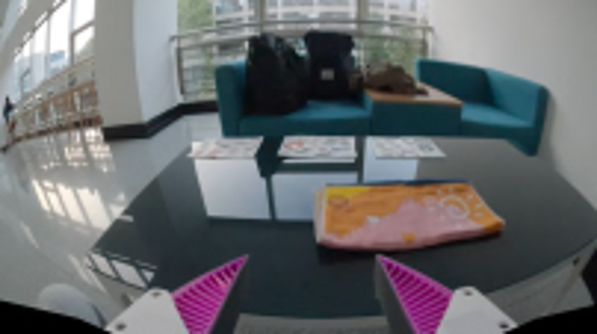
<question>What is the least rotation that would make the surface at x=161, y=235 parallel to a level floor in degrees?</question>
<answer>0</answer>
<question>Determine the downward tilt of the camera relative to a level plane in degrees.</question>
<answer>27</answer>
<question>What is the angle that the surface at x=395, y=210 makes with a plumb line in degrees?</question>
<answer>89</answer>
